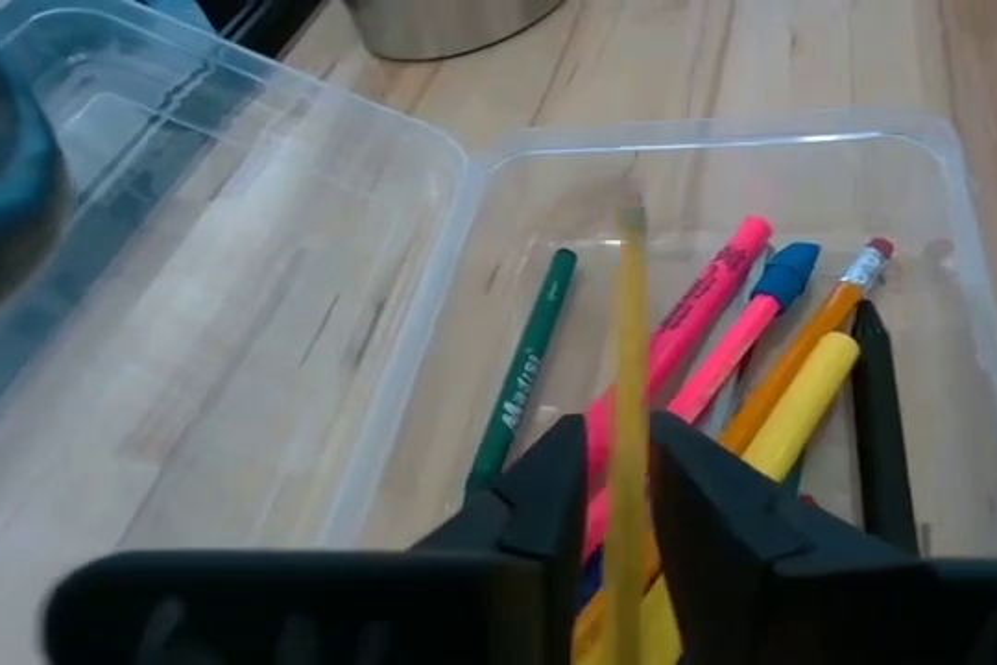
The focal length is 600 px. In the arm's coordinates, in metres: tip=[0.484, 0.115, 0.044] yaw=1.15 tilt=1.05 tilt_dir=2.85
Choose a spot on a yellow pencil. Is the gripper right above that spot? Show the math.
Yellow pencil: at (632, 451)
Spot straight below the gripper: (650, 530)
Gap right in the image ≈ 0.001 m
Gap up in the image ≈ 0.006 m
Image right, in the arm's axes = (cos(yaw), sin(yaw)) = (cos(1.15), sin(1.15)) = (0.408, 0.913)
Image up, in the arm's axes = (-sin(yaw), cos(yaw)) = (-0.913, 0.408)
Move = gap right * image right + gap up * image up = 0.001 * (0.408, 0.913) + 0.006 * (-0.913, 0.408) = (-0.005, 0.003) m
New position = tip + move = (0.484, 0.115) + (-0.005, 0.003) = (0.479, 0.118) m
Length of the move = sqrt((-0.005)^2 + 0.003^2) = 0.006 m
Lined up (within 0.02 m)? 0.006 < 0.02, so yes
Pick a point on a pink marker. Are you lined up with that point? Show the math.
Pink marker: at (780, 285)
Spot straight below the gripper: (650, 530)
Gap right in the image ≈ 0.042 m
Gap up in the image ≈ 0.056 m
Image right, in the arm's axes = (cos(yaw), sin(yaw)) = (cos(1.15), sin(1.15)) = (0.408, 0.913)
Image up, in the arm's axes = (-sin(yaw), cos(yaw)) = (-0.913, 0.408)
Move = gap right * image right + gap up * image up = 0.042 * (0.408, 0.913) + 0.056 * (-0.913, 0.408) = (-0.034, 0.061) m
New position = tip + move = (0.484, 0.115) + (-0.034, 0.061) = (0.450, 0.176) m
Length of the move = sqrt((-0.034)^2 + 0.061^2) = 0.070 m
Lined up (within 0.02 m)? 0.070 >= 0.02, so no
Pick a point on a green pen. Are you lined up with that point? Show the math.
Green pen: at (510, 407)
Spot straight below the gripper: (650, 530)
Gap right in the image ≈ -0.034 m
Gap up in the image ≈ 0.034 m
Image right, in the arm's axes = (cos(yaw), sin(yaw)) = (cos(1.15), sin(1.15)) = (0.408, 0.913)
Image up, in the arm's axes = (-sin(yaw), cos(yaw)) = (-0.913, 0.408)
Move = gap right * image right + gap up * image up = -0.034 * (0.408, 0.913) + 0.034 * (-0.913, 0.408) = (-0.045, -0.017) m
New position = tip + move = (0.484, 0.115) + (-0.045, -0.017) = (0.439, 0.098) m
Length of the move = sqrt((-0.045)^2 + (-0.017)^2) = 0.048 m
Lined up (within 0.02 m)? 0.048 >= 0.02, so no
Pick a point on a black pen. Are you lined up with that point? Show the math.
Black pen: at (887, 505)
Spot straight below the gripper: (650, 530)
Gap right in the image ≈ 0.051 m
Gap up in the image ≈ -0.002 m
Image right, in the arm's axes = (cos(yaw), sin(yaw)) = (cos(1.15), sin(1.15)) = (0.408, 0.913)
Image up, in the arm's axes = (-sin(yaw), cos(yaw)) = (-0.913, 0.408)
Move = gap right * image right + gap up * image up = 0.051 * (0.408, 0.913) + (-0.002) * (-0.913, 0.408) = (0.023, 0.046) m
New position = tip + move = (0.484, 0.115) + (0.023, 0.046) = (0.507, 0.161) m
Length of the move = sqrt(0.023^2 + 0.046^2) = 0.051 m
Lined up (within 0.02 m)? 0.051 >= 0.02, so no
